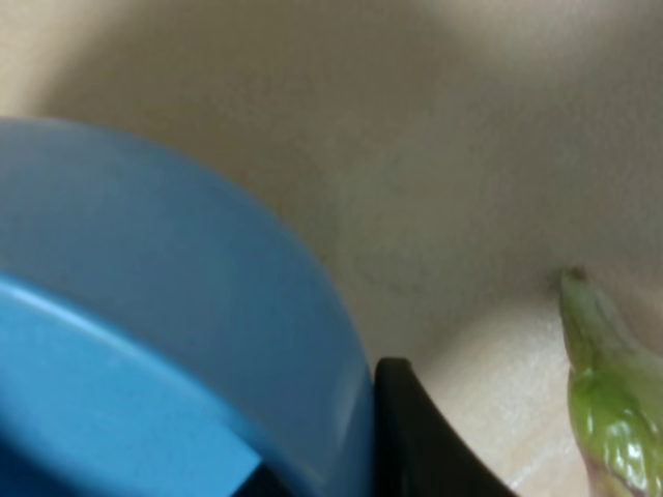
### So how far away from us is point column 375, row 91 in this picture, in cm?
13.7

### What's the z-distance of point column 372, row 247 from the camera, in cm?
14.7

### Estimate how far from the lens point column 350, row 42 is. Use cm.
13.5

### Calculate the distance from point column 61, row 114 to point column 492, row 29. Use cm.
9.7

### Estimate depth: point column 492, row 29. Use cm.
13.1

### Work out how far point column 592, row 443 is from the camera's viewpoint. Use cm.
13.5

